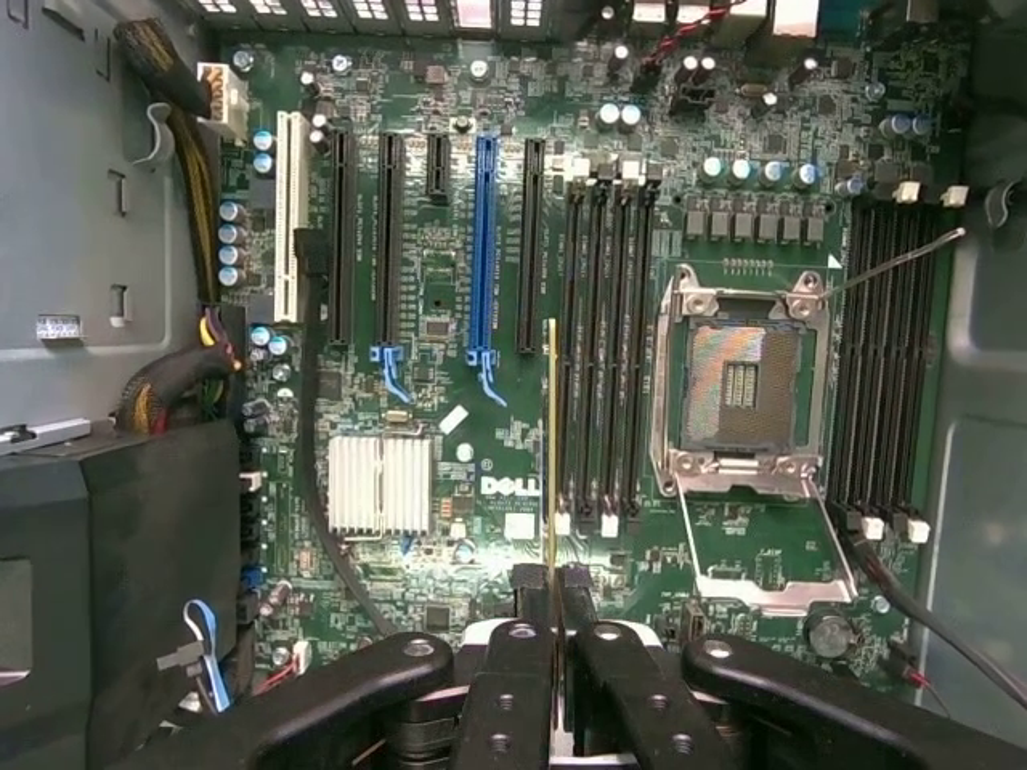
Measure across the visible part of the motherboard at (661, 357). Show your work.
Actual size ≈ 29.9 cm
Edge pixels: (249, 357), (933, 357)
Apparent size = 933 − 249 = 684 px
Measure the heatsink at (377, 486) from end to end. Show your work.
Actual size ≈ 4.5 cm
Edge pixels: (328, 486), (430, 486)
Apparent size = 430 − 328 = 102 px
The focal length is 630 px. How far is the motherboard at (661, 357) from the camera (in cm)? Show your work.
Depth = focal length × actual size / apparent size = 630 × 29.9 / 684 = 27.5 cm
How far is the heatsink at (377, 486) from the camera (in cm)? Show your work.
Depth = focal length × actual size / apparent size = 630 × 4.5 / 102 = 27.8 cm
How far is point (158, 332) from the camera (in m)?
0.243
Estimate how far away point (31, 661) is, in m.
0.159
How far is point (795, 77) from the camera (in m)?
0.267
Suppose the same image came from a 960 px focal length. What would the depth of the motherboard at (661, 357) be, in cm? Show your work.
Depth = focal length × actual size / apparent size = 960 × 29.9 / 684 = 42.0 cm
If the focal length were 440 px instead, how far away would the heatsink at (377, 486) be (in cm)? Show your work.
Depth = focal length × actual size / apparent size = 440 × 4.5 / 102 = 19.4 cm
